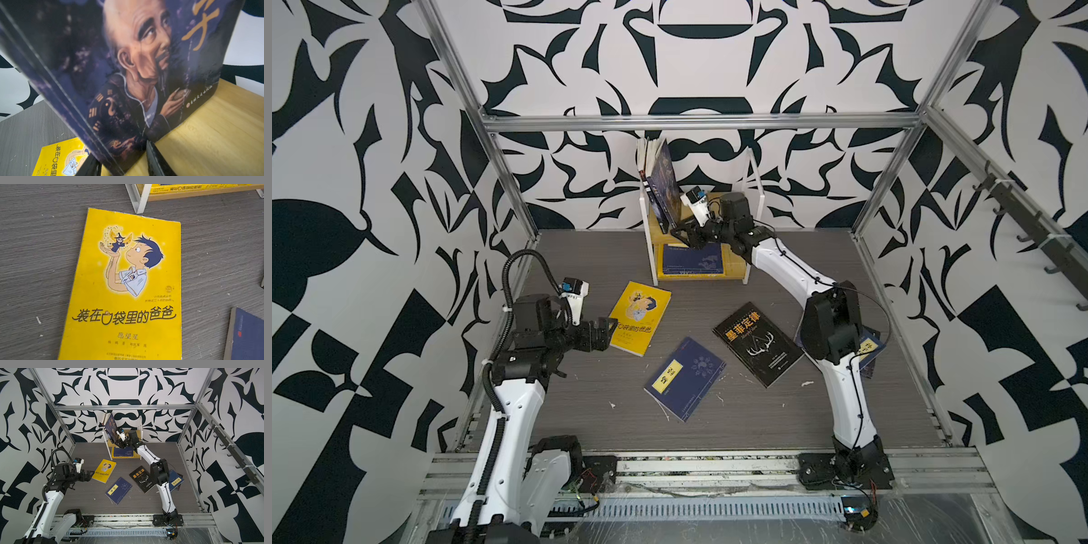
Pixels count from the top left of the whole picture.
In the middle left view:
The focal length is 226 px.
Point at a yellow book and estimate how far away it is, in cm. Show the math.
Location: (123, 293)
Opposite edges: (73, 288), (180, 297)
Apparent span = sqrt((180 - 73)^2 + (297 - 288)^2) = 107 px
True span: about 14.3 cm
Depth = focal length * true span / apparent span = 226 * 14.3 / 107 = 30.2 cm
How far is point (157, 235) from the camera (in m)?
0.344
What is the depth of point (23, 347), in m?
0.259
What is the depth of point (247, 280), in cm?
37.8
